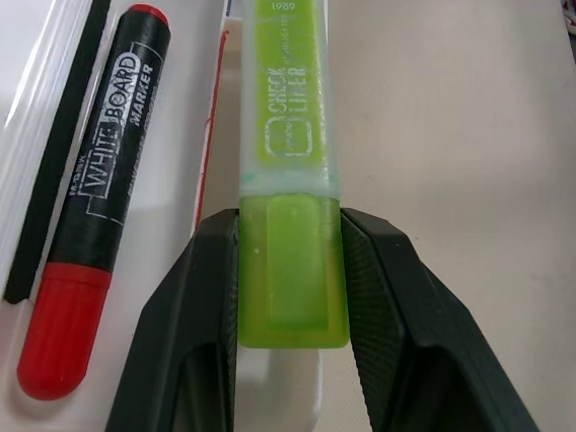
In top-left-origin pixel coordinates, is the y of the light green marker located at (285, 119) minus the y of the red marker located at (100, 220) negative or positive?
Answer:
negative
If a divider is placed between the light green marker located at (285, 119) and the red marker located at (100, 220), on which side of it in the image does the light green marker located at (285, 119) end up, left or right?
Answer:
right
Seen from the camera, does reaching the light green marker located at (285, 119) from its right put the hand between the red marker located at (100, 220) and the light green marker located at (285, 119)?
Answer:
no
